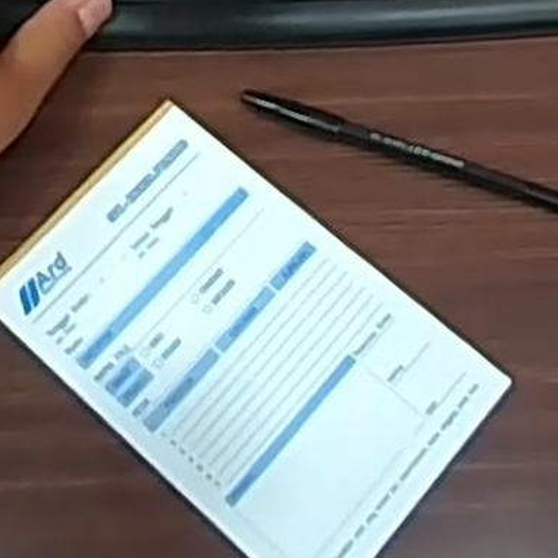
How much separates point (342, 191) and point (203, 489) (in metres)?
0.121

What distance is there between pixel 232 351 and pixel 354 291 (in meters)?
0.050

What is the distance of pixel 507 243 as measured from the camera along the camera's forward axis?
1.345 feet

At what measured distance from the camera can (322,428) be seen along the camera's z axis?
0.391m

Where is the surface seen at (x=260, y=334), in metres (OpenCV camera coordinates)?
(-0.007, 0.020, 0.400)

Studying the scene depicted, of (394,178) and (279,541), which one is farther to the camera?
(394,178)

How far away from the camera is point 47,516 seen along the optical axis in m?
0.409

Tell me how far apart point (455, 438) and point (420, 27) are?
161 mm

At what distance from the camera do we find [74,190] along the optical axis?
16.42 inches

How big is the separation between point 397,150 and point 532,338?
87 mm

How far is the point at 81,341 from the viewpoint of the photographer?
39.7 cm

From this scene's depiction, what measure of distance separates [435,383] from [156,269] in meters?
0.110

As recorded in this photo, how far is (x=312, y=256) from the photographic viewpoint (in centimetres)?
40.8

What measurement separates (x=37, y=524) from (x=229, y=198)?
13.9 centimetres

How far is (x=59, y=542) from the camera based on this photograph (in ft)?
1.340

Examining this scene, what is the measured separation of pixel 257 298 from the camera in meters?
0.403

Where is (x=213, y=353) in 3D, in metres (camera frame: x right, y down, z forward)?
(-0.024, 0.027, 0.398)

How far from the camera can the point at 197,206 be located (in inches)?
16.27

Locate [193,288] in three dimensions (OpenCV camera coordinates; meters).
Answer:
(-0.032, 0.003, 0.404)

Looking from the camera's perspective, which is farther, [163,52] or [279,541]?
[163,52]
